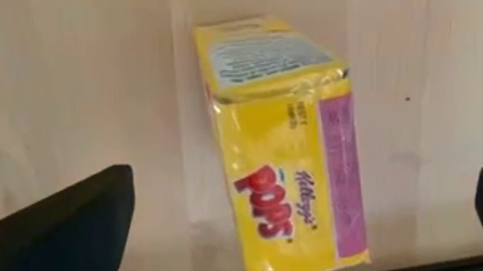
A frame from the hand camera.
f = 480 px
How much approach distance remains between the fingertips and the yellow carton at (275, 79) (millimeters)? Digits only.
39
